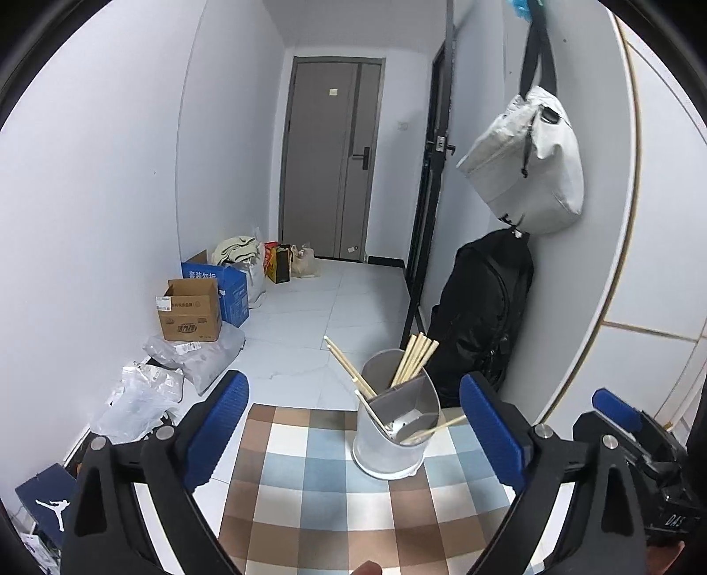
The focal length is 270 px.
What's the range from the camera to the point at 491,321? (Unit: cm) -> It's about 48.8 cm away.
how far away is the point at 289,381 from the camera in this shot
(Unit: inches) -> That's 44.3 in.
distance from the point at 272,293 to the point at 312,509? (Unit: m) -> My estimate is 1.671 m.
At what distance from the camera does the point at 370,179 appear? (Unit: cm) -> Somewhere near 232.8 cm.
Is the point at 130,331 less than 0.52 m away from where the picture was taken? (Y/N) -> N
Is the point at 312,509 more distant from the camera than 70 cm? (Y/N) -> N
